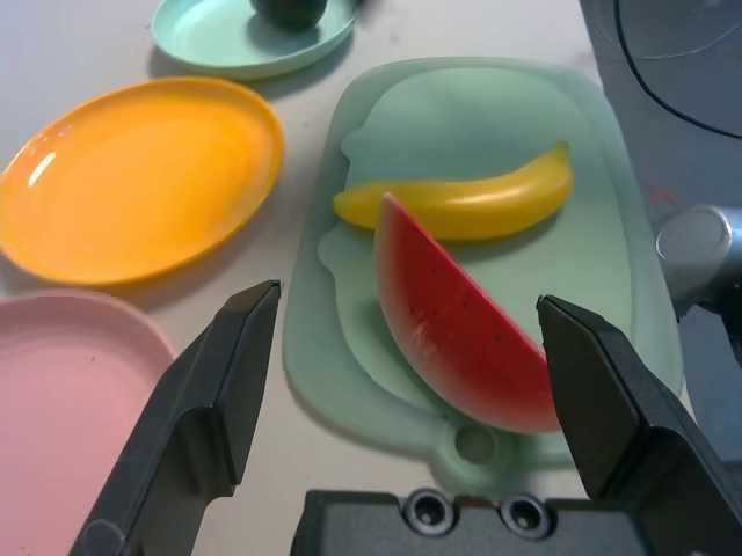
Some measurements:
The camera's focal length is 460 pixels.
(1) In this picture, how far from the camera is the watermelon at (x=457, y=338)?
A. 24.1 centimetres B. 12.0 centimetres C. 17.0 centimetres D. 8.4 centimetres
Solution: C.
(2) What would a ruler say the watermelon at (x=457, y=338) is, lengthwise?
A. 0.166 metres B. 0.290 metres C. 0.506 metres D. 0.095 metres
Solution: D.
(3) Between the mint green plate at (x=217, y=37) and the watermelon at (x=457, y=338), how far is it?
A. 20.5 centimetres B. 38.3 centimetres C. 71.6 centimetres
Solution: B.
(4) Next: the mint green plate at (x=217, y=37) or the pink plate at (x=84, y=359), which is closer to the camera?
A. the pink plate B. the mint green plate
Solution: A.
